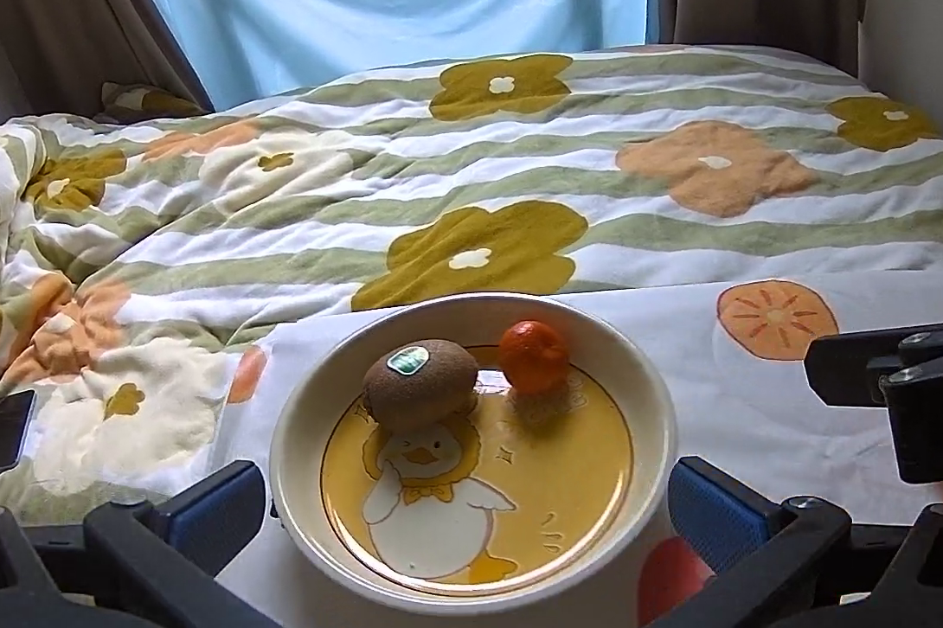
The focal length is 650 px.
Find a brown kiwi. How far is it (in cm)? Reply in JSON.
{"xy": [420, 386], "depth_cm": 31.9}
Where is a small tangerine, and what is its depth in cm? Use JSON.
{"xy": [533, 357], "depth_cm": 33.2}
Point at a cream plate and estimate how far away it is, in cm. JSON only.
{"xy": [321, 550], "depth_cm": 26.2}
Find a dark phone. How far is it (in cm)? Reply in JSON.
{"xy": [3, 433], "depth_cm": 63.0}
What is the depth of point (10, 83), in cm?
121.7
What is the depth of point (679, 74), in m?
1.090
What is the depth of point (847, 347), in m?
0.141
